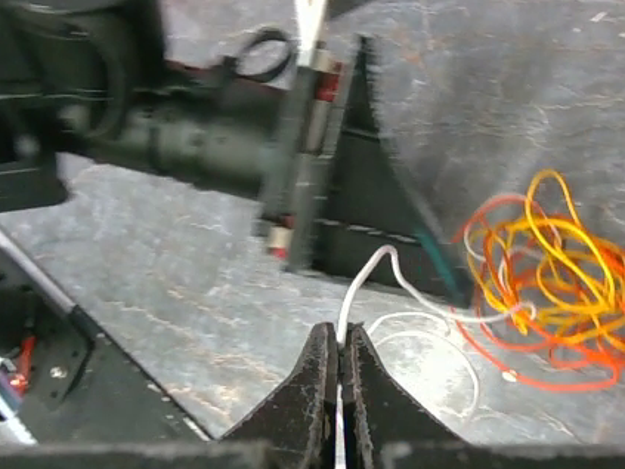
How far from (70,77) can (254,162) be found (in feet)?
0.263

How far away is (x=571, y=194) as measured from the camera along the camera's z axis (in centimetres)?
31.2

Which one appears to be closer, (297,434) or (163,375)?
(297,434)

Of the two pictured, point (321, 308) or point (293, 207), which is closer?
point (293, 207)

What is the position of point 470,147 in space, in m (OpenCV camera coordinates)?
(0.097, -0.053, 0.351)

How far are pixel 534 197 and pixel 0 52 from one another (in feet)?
0.870

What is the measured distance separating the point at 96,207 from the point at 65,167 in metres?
0.071

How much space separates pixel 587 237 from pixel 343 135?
150mm

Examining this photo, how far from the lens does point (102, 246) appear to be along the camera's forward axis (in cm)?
51.6

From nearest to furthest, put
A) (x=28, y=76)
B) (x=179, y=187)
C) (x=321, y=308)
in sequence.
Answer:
(x=28, y=76) < (x=321, y=308) < (x=179, y=187)

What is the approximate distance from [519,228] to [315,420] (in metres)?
0.267

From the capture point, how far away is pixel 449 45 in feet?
1.230

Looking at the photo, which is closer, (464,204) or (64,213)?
(464,204)

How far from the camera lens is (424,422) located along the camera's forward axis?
85 millimetres

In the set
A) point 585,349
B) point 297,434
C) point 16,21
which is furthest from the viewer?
point 585,349

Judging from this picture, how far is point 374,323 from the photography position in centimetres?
35.9

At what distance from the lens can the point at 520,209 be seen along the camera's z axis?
32.5cm

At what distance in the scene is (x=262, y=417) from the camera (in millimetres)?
88

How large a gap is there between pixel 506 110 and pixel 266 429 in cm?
30.7

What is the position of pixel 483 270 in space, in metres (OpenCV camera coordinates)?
(0.099, 0.021, 0.329)

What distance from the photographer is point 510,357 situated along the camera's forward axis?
31.0 centimetres

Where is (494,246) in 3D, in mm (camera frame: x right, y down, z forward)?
(105, 7, 329)

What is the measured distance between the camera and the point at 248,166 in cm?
26.5
